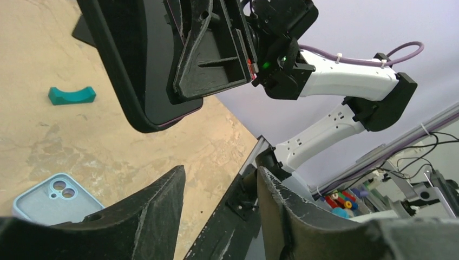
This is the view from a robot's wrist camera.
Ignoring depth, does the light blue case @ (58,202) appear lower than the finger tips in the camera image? yes
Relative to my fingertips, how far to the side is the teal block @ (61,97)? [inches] 12.4 in left
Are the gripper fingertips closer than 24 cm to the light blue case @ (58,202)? no
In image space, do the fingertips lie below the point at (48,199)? no
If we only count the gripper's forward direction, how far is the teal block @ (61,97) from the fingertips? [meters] 0.258 m
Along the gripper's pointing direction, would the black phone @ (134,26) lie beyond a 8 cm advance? no
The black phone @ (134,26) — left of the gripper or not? yes
